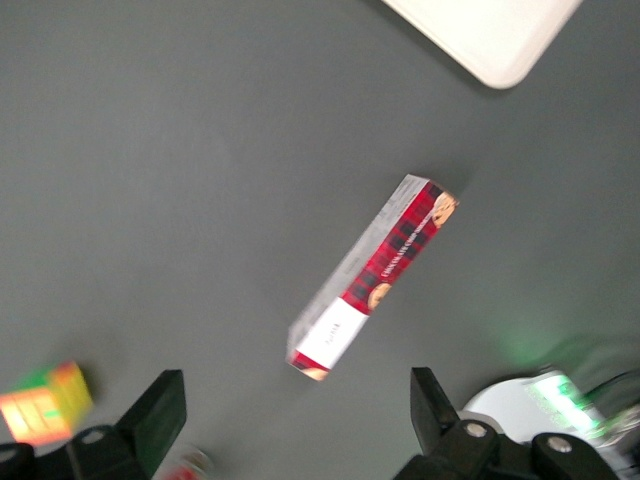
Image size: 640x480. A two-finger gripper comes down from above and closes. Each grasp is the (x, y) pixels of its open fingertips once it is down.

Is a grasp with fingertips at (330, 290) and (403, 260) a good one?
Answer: No

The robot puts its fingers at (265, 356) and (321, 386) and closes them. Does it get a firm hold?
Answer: No

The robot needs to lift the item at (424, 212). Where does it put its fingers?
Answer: [[335, 265], [393, 288]]

